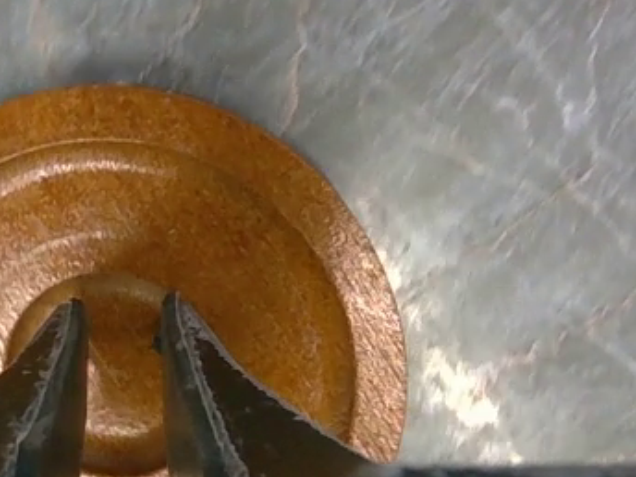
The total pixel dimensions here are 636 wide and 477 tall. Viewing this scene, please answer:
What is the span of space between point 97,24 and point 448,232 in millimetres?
76

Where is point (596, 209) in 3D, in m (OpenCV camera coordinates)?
(0.048, -0.005, 0.158)

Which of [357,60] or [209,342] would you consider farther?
[357,60]

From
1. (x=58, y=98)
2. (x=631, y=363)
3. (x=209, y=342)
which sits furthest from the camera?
(x=631, y=363)

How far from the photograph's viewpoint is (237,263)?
14.9 centimetres

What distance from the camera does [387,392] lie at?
15.6 centimetres

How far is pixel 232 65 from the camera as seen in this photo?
14.8 cm

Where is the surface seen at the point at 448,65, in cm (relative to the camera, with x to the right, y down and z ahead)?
(2.2, -3.1, 15.2)

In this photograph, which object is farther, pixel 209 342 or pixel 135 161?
pixel 135 161

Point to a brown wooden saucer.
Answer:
[280, 248]

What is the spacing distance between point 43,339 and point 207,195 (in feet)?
0.14

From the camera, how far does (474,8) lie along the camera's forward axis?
15.0 cm

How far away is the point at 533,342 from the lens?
162 millimetres

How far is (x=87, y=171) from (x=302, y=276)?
0.144 ft

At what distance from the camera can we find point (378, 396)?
156 millimetres

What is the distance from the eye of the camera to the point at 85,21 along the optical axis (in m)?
0.14

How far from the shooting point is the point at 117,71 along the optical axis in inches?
5.78

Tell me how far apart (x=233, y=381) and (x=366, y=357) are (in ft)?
0.18
